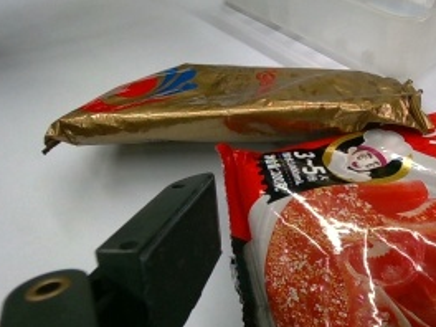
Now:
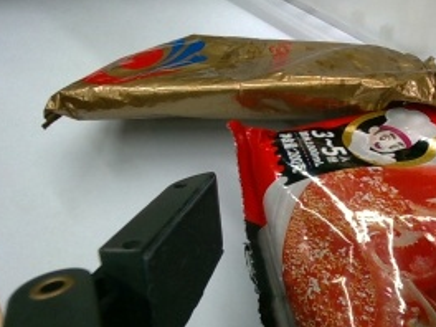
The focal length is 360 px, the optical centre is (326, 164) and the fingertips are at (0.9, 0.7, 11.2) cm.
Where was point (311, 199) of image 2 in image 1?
[291, 215]
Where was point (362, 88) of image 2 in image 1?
[341, 112]
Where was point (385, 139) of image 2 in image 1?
[362, 158]
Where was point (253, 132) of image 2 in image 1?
[239, 154]
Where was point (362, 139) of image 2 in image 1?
[341, 159]
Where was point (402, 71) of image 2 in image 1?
[379, 95]
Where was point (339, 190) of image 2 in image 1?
[317, 206]
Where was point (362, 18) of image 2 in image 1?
[345, 45]
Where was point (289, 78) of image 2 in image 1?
[274, 103]
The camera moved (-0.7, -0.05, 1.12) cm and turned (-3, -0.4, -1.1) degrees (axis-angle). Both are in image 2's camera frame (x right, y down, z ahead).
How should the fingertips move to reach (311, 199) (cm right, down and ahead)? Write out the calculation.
In image 1: (291, 215)
Lens distortion: small
Without the rotation = (291, 215) rotated by (3, 0.4, 1.1) degrees = (293, 195)
Shift in x = 293 - 311 = -18 px
Pixels from centre = 293 - 326 = -33 px
Depth = (focal length × move right - pixels from centre × move ahead) / shift = (360 × (-0.7) - (-33) × 1.12) / (-18) = (-252 - (-36.96)) / (-18) = -215.04 / (-18) = 11.9 cm
Right of the camera = (x - centre x) × depth / focal length = (311 - 326) × 11.9 / 360 = -0.5 cm
Down from the camera = (y - centre y) × depth / focal length = (199 - 164) × 11.9 / 360 = 1.2 cm
Offset = (right, down, depth) - fingertips = (-0.5, 1.2, 11.9) - (0.9, 0.7, 11.2) = (-1.4, 0.5, 0.7) cm
Is that point where the fingertips would close? yes
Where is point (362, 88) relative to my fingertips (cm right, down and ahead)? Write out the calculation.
In image 1: (341, 112)
Lens distortion: small
Without the rotation = (341, 112) rotated by (3, 0.4, 1.1) degrees = (345, 93)
Shift in x = 345 - 362 = -17 px
Pixels from centre = 345 - 326 = 19 px
Depth = (focal length × move right - pixels from centre × move ahead) / shift = (360 × (-0.7) - 19 × 1.12) / (-17) = (-252 - 21.28) / (-17) = -273.28 / (-17) = 16.1 cm
Right of the camera = (x - centre x) × depth / focal length = (362 - 326) × 16.1 / 360 = 1.6 cm
Down from the camera = (y - centre y) × depth / focal length = (88 - 164) × 16.1 / 360 = -3.4 cm
Offset = (right, down, depth) - fingertips = (1.6, -3.4, 16.1) - (0.9, 0.7, 11.2) = (0.7, -4.1, 4.9) cm
Is that point where the fingertips would close? no
